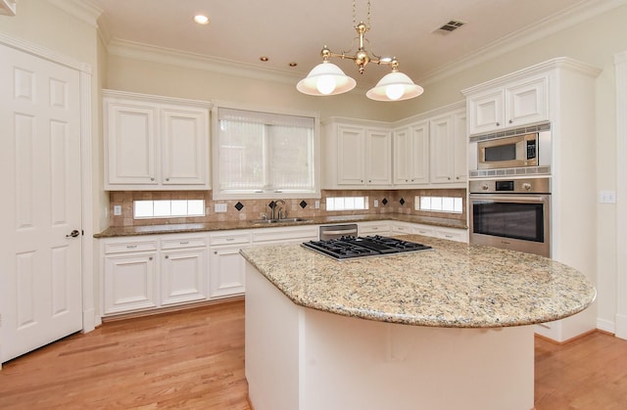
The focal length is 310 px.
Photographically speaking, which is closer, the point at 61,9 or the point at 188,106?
the point at 61,9

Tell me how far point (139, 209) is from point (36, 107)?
1449 mm

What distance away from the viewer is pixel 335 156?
4.45m

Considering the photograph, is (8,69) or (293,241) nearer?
(8,69)

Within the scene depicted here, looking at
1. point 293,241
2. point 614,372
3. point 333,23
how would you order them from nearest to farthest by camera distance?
point 614,372 → point 333,23 → point 293,241

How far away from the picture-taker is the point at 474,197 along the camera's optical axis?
326 cm

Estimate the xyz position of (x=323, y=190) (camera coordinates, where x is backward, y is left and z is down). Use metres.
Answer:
(-4.72, -0.16, -0.22)

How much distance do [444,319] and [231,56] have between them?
12.9ft

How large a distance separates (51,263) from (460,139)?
426 cm

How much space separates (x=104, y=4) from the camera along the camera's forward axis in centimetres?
280

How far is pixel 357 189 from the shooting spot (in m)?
4.66

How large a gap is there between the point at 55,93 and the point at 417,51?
3.74 meters

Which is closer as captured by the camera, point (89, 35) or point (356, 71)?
point (89, 35)

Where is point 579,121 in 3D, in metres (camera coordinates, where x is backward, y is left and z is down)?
(-2.71, -2.30, -0.72)

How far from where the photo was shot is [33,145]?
247 centimetres

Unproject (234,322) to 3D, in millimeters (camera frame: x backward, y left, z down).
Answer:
(-3070, 776, 1156)

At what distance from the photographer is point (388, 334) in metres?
1.30

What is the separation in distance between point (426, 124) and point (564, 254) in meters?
2.22

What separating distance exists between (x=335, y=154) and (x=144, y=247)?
2661 mm

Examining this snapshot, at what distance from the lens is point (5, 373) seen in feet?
7.29

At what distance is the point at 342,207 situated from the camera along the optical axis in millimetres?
4941

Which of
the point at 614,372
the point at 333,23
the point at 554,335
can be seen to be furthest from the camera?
the point at 333,23

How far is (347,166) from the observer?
4.52 metres
